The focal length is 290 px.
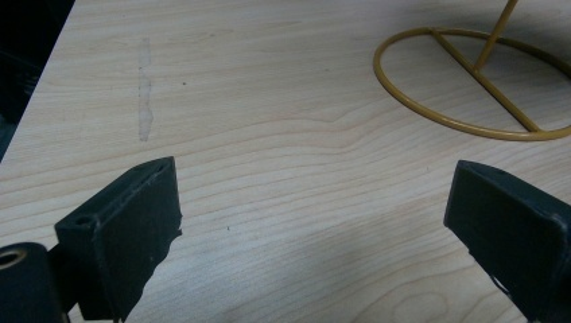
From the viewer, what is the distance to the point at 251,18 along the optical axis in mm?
319

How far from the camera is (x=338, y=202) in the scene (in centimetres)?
15.3

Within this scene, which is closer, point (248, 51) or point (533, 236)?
point (533, 236)

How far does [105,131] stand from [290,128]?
122mm

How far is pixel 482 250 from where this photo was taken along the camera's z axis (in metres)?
0.079

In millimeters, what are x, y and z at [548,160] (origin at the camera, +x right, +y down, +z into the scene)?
(157, -1, 174)

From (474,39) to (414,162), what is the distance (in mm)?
200

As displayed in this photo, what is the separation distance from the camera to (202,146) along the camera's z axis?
0.182 metres

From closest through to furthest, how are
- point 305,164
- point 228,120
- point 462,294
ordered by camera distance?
point 462,294, point 305,164, point 228,120

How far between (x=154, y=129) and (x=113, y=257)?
5.72 inches

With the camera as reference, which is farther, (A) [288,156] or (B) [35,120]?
(B) [35,120]

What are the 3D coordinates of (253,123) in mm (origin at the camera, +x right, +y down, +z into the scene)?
(-21, -26, 197)

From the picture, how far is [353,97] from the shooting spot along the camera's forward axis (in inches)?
8.57

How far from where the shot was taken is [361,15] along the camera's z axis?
0.325 metres

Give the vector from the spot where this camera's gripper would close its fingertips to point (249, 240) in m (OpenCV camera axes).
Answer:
(-0.027, 0.030, 0.025)

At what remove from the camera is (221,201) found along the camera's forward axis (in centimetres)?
15.3

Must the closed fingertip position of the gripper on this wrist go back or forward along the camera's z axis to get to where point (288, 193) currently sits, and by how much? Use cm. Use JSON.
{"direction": "forward", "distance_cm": 4.4}

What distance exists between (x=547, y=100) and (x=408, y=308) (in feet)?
0.668

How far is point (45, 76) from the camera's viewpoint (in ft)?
0.788

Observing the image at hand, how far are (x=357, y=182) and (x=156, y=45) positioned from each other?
9.23 inches

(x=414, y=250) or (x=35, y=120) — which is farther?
(x=35, y=120)

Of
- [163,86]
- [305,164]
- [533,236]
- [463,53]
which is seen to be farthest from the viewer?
[463,53]

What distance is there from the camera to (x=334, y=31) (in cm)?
29.6

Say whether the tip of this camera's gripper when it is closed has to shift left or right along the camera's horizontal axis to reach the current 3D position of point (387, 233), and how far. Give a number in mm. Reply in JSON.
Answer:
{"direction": "right", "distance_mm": 39}

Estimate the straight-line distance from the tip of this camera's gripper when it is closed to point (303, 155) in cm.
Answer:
6.4

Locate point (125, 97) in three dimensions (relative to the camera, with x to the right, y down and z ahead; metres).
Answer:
(-0.120, -0.048, 0.219)

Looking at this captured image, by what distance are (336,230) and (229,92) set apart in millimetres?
136
